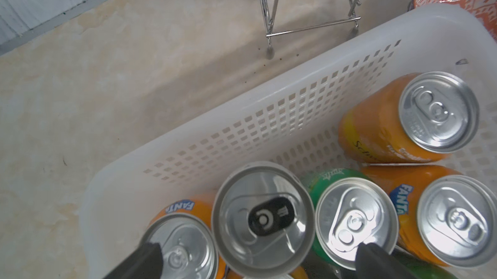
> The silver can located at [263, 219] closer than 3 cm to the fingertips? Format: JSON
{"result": true}
